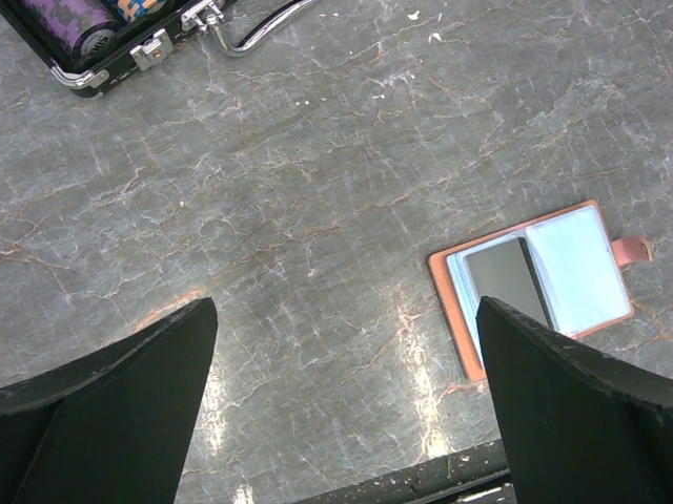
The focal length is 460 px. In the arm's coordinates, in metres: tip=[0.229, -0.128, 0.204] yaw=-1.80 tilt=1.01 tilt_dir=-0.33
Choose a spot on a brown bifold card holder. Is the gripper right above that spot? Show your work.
Brown bifold card holder: pixel (544, 265)
Spot straight below the gripper: (306, 309)
Offset right in the image ≈ 0.189 m
Offset up in the image ≈ 0.035 m
Image right, in the arm's axes = (cos(yaw), sin(yaw)) = (cos(-1.80), sin(-1.80)) = (-0.227, -0.974)
Image up, in the arm's axes = (-sin(yaw), cos(yaw)) = (0.974, -0.227)
Move = offset right × image right + offset up × image up = 0.189 × (-0.227, -0.974) + 0.035 × (0.974, -0.227) = (-0.009, -0.192) m
Goal = tip + move = (0.229, -0.128) + (-0.009, -0.192) = (0.220, -0.320) m
Length of the move = √((-0.009)² + (-0.192)²) = 0.192 m
Lined up (within 0.02 m)? 0.192 ≥ 0.02, so no
